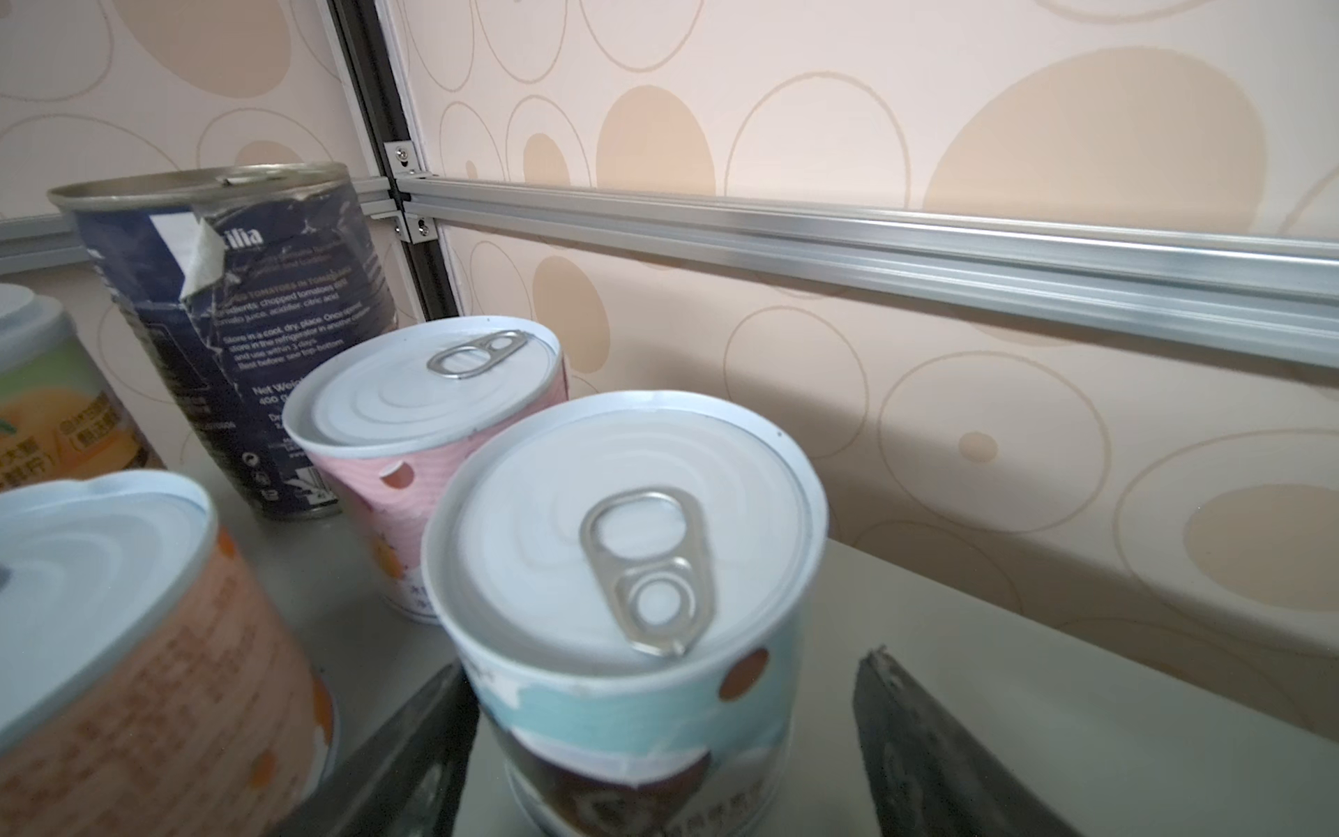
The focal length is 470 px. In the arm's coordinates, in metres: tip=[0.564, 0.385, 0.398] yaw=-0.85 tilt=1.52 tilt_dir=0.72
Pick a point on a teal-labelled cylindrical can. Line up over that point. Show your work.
Teal-labelled cylindrical can: at (623, 522)
Going straight down, the gripper lands at: (664, 680)
Error right in the image ≈ -0.006 m
Error up in the image ≈ 0.004 m
Image right, in the arm's axes = (cos(yaw), sin(yaw)) = (cos(-0.85), sin(-0.85)) = (0.660, -0.751)
Image up, in the arm's axes = (-sin(yaw), cos(yaw)) = (0.751, 0.660)
Move = error right × image right + error up × image up = -0.006 × (0.660, -0.751) + 0.004 × (0.751, 0.660) = (-0.001, 0.007) m
New position = tip + move = (0.564, 0.385) + (-0.001, 0.007) = (0.563, 0.392) m
Length of the move = √((-0.001)² + 0.007²) = 0.007 m
Lined up already (within 0.02 m)? 0.007 < 0.02, so yes
